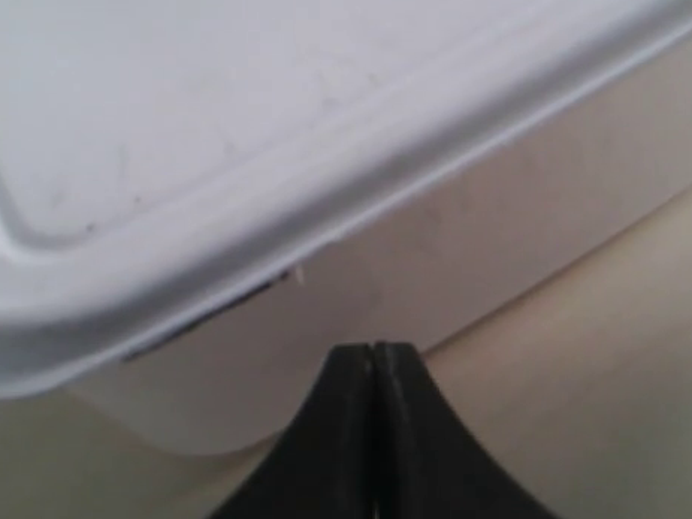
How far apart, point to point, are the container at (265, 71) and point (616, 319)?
8 cm

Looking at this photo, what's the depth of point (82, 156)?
11 cm

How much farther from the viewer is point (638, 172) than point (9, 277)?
4 cm

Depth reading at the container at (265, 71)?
11 cm

